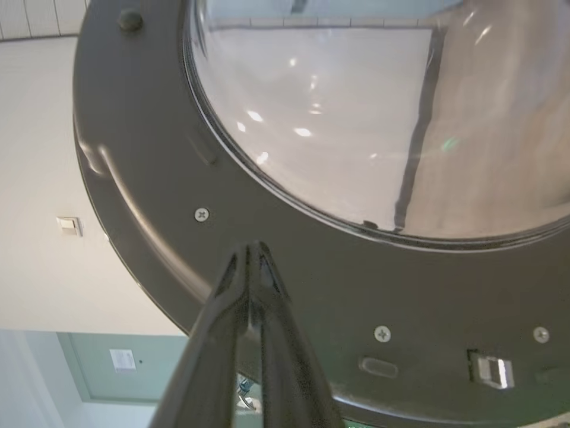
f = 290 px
- closer to camera (point x=31, y=188 vs point x=44, y=307): point x=31, y=188
- closer to camera (point x=29, y=181 vs point x=3, y=57): point x=3, y=57
- point x=60, y=145 range from camera (mm): 990
- point x=32, y=98 depth value (mm): 921
- depth to point x=57, y=126 (mm): 968
